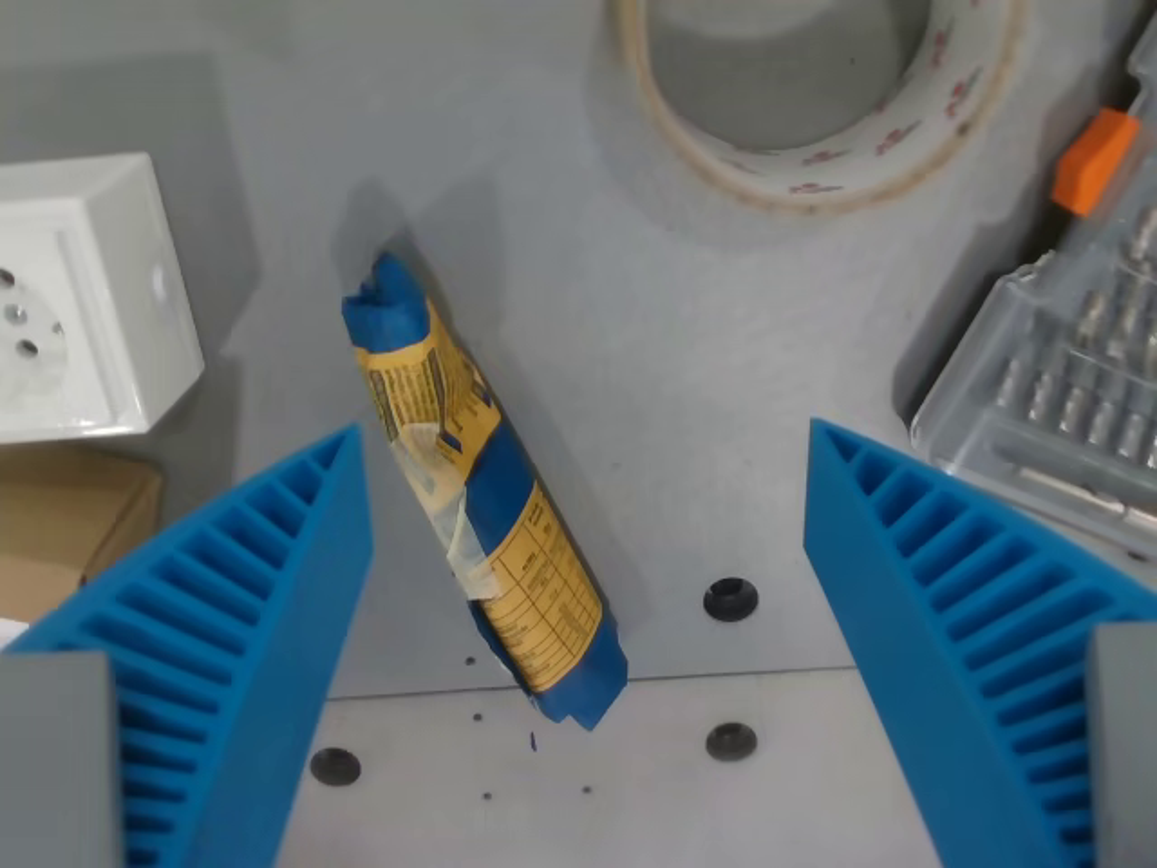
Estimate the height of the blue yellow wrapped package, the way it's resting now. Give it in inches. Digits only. 1.5
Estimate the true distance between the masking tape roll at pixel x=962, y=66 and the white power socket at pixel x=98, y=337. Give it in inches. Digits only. 8.4
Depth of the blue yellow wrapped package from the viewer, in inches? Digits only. 12.5
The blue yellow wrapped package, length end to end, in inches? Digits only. 5.9
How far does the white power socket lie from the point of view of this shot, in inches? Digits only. 10.4
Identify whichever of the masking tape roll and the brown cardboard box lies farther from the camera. brown cardboard box
